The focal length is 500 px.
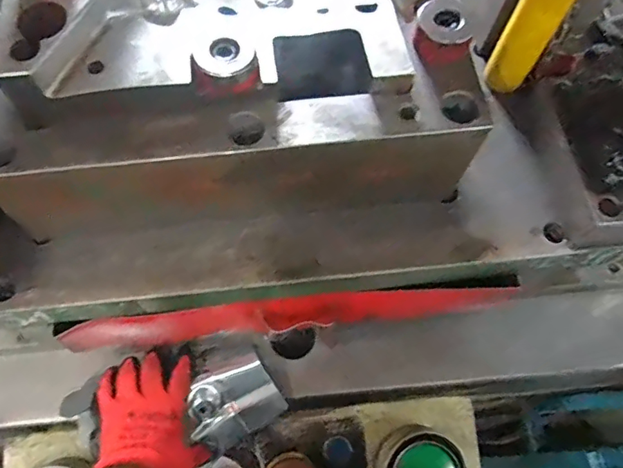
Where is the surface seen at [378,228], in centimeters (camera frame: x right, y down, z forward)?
(5.8, -0.3, 45.3)

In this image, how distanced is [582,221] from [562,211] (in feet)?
0.060

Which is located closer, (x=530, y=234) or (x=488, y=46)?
(x=530, y=234)

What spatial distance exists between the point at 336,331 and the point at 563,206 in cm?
24.6

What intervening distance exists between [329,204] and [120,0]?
225mm

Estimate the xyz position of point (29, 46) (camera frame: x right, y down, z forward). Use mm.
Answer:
(-190, -125, 332)

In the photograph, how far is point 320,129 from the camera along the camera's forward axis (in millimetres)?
371

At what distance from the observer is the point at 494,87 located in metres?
0.523

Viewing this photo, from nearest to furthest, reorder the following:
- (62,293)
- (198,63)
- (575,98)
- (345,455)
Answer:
(198,63) → (62,293) → (575,98) → (345,455)

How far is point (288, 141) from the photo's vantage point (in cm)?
36.7

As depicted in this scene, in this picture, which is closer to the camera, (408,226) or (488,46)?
(408,226)

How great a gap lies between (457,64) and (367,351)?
0.297 meters

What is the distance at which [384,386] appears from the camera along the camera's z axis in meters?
0.535

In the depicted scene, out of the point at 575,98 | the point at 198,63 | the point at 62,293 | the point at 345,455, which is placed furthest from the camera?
the point at 345,455

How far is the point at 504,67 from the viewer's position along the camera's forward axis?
0.504 m

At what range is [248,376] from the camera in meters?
0.493

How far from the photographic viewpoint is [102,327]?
1.503ft

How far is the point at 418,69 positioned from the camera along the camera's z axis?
1.301 ft

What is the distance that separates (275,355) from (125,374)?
156mm

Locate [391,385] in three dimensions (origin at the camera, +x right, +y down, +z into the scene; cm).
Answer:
(8.5, 16.6, 53.6)

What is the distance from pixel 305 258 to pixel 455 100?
176mm

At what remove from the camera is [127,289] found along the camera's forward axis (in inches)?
16.76
